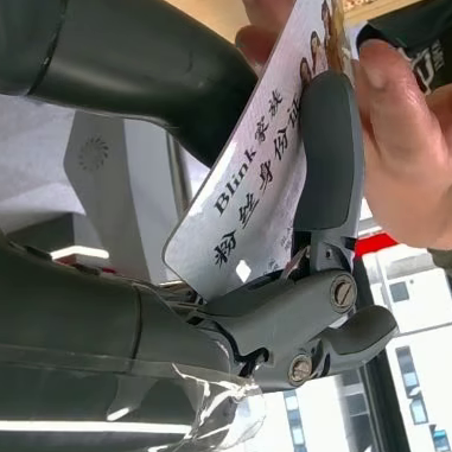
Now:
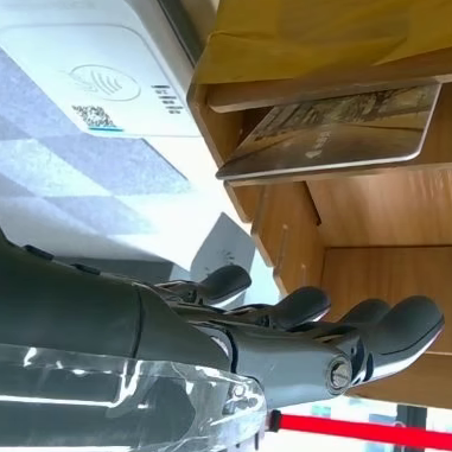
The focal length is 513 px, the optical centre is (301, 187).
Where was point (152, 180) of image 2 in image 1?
[3, 120]
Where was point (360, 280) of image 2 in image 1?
out of view
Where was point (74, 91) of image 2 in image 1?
out of view
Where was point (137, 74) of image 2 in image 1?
out of view
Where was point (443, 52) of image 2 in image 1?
out of view
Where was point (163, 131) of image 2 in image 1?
out of view
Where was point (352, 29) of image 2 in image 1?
out of view
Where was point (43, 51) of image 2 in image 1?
out of view
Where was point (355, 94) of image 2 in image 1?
out of view
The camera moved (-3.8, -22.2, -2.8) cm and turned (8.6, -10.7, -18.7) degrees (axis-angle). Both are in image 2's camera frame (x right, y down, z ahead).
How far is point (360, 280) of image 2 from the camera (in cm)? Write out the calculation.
Match in image 1: out of view, so can't triangulate
Depth by eye ≈ 24.7 cm
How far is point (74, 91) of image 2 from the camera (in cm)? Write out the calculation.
Match in image 1: out of view, so can't triangulate
Depth by eye ≈ 24.7 cm
